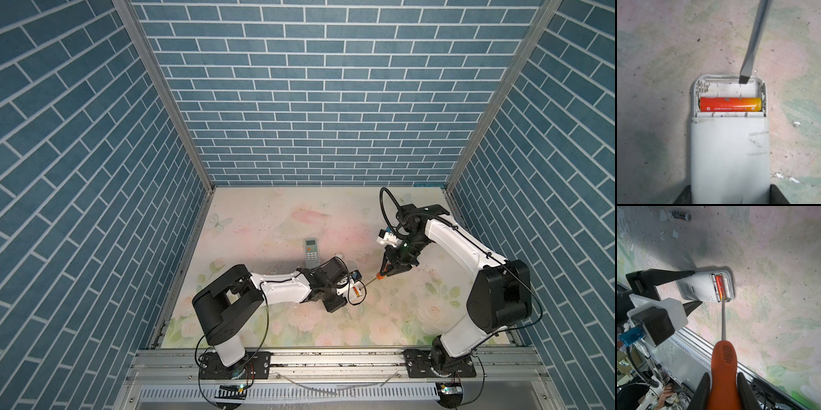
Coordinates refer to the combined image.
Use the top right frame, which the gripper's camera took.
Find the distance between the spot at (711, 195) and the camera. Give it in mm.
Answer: 80
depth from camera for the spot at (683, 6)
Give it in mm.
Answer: 118
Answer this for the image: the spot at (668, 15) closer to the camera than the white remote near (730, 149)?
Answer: Nope
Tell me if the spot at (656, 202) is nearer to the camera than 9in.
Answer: Yep
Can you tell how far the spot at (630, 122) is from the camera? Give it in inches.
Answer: 4.3
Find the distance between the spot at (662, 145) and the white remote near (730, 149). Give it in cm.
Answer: 5.5
